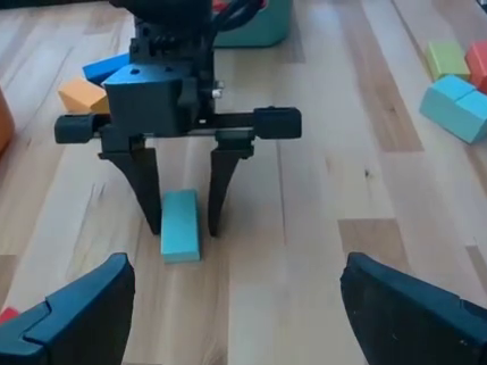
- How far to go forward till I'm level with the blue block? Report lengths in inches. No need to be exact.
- 7 in
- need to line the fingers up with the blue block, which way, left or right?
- Left
